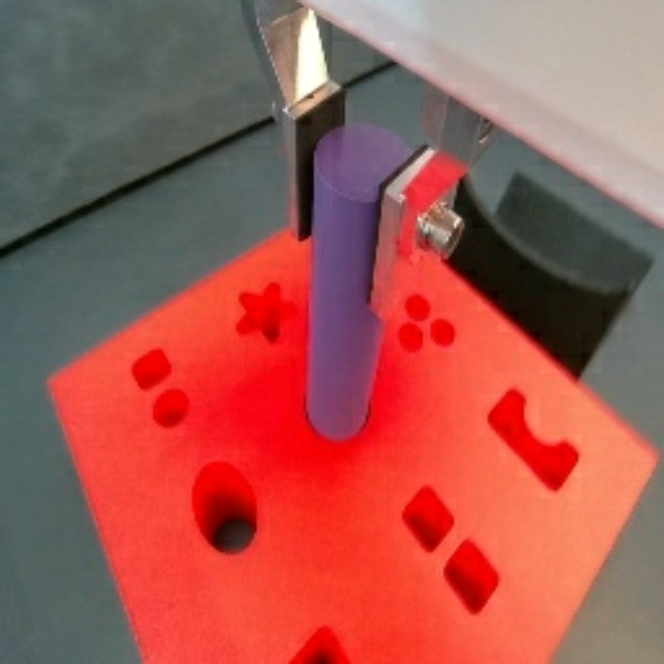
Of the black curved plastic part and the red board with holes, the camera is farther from the black curved plastic part.
